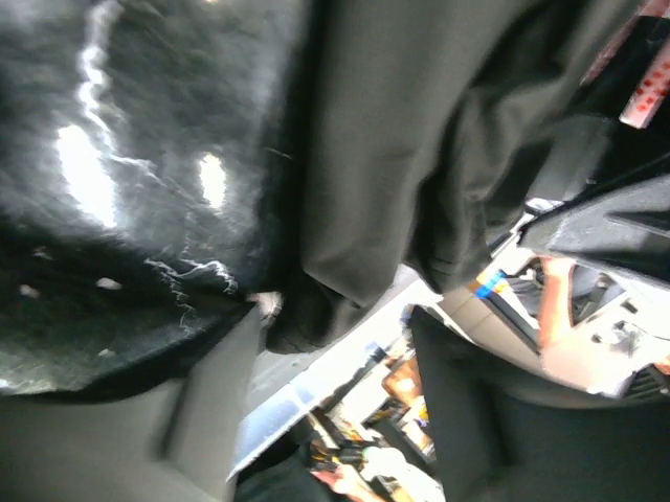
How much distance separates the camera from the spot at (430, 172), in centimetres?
The spot at (430, 172) sits about 14.9 centimetres away.
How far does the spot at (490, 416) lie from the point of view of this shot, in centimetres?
I'd estimate 7.6 centimetres.
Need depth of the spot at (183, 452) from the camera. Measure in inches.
The depth is 2.5 inches.
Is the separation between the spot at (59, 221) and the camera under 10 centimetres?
Yes
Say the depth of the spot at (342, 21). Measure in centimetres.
It's about 7.3 centimetres away.
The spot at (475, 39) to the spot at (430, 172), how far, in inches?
approx 2.1 inches
